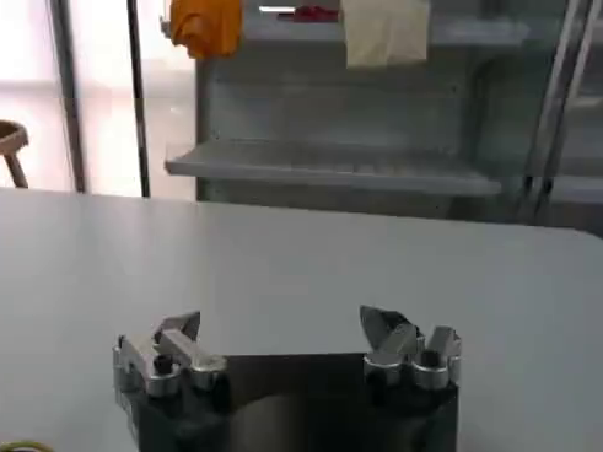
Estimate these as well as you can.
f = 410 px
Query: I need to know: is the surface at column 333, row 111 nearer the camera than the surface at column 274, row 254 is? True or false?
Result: false
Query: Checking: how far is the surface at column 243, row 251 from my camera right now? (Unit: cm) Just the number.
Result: 44
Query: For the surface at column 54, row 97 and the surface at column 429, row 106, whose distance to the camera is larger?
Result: surface at column 54, row 97
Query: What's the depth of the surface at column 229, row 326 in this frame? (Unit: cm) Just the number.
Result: 30
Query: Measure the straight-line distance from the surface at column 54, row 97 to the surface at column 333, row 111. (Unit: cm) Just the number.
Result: 128
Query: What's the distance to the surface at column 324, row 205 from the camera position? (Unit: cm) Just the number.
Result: 148
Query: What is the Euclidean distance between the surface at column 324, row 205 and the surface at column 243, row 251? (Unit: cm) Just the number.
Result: 106
